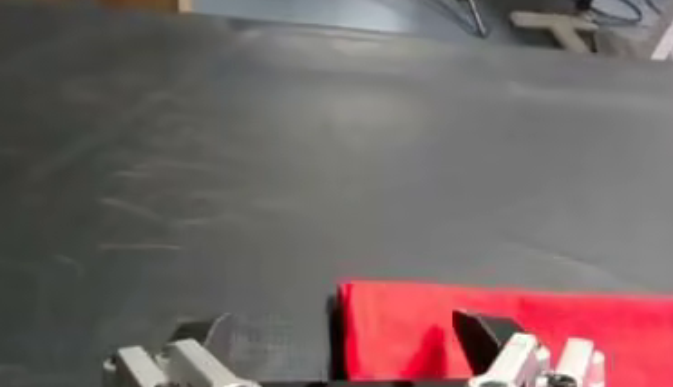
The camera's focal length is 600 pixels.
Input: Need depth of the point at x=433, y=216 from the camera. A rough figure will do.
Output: about 28 cm
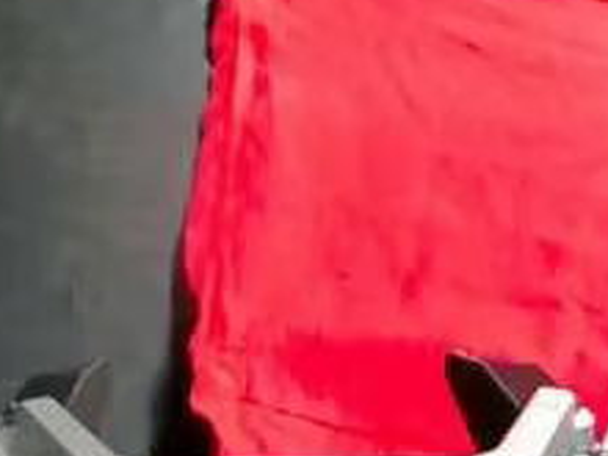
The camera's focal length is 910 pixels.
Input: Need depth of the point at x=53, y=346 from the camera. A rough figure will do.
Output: about 25 cm
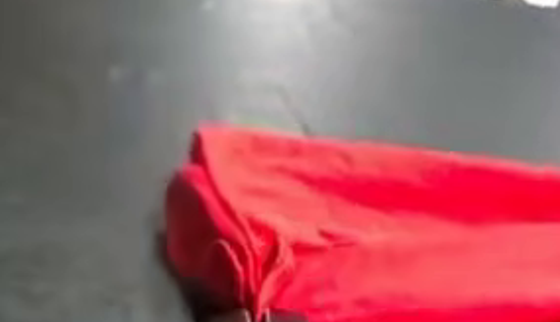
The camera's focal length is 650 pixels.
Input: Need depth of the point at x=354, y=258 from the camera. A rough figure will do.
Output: about 26 cm
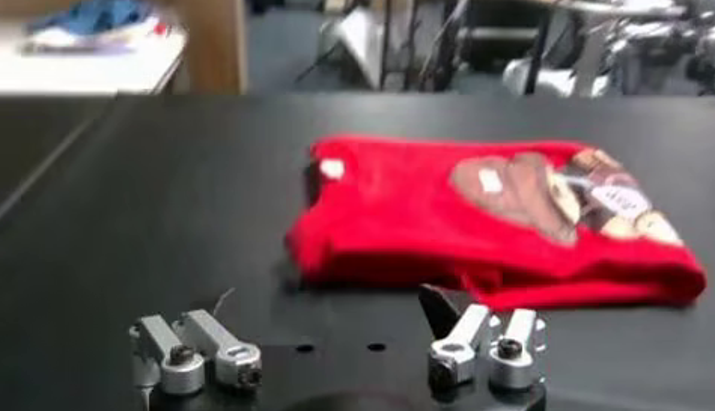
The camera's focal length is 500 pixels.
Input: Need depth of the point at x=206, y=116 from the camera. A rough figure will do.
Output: about 62 cm
